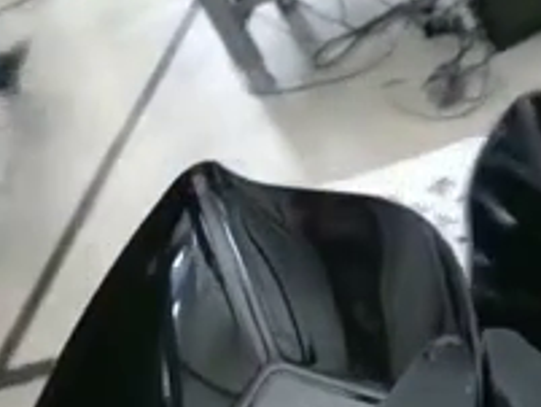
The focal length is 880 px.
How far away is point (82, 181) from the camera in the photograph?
10.317 feet

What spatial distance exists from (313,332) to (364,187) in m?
0.114

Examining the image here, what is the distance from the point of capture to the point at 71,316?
2.457 meters

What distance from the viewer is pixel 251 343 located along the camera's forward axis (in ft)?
0.484

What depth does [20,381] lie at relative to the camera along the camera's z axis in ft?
7.684

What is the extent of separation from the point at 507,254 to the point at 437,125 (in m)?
2.108

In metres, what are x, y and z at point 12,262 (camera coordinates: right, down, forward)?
(-0.819, 0.194, 2.935)

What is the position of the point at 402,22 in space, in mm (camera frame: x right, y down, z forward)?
(431, -580, 2795)

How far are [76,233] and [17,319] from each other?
352 millimetres

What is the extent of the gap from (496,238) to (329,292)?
39mm

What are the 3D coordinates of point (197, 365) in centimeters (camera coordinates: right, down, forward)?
(-1.2, 2.7, 15.0)

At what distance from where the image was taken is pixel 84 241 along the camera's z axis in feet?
9.114

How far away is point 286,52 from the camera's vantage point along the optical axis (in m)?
3.082

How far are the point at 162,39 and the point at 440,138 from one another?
6.585 ft

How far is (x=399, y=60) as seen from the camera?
2.612 meters

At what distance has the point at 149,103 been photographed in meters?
3.402

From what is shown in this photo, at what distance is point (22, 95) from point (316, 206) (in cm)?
429.3

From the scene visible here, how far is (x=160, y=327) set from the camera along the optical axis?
0.153 metres
